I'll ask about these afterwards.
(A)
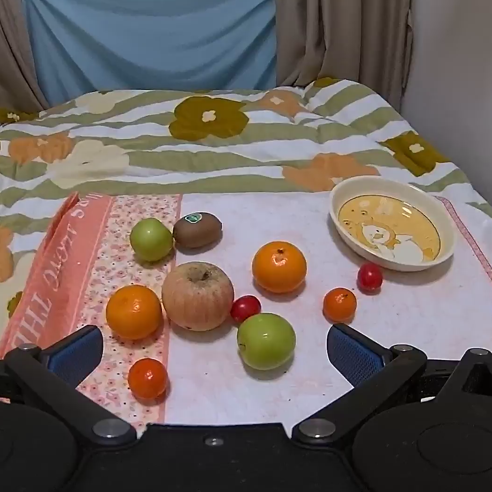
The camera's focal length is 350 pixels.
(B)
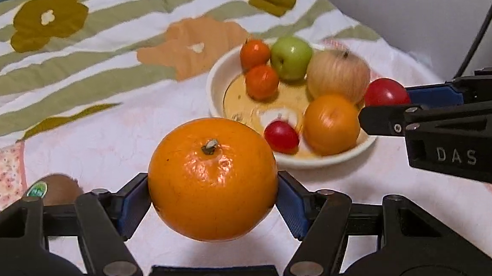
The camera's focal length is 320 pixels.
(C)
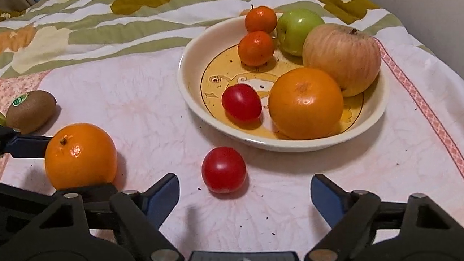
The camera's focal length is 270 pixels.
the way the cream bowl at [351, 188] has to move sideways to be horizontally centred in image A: left.
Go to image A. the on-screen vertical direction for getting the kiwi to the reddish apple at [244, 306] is down
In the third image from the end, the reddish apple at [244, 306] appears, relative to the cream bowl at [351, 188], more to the left.
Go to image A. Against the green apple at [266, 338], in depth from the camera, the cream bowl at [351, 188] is farther.
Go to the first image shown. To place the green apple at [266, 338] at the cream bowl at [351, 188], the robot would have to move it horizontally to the right in the image.
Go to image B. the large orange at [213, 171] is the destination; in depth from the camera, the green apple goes closer
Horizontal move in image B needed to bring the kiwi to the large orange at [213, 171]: right.
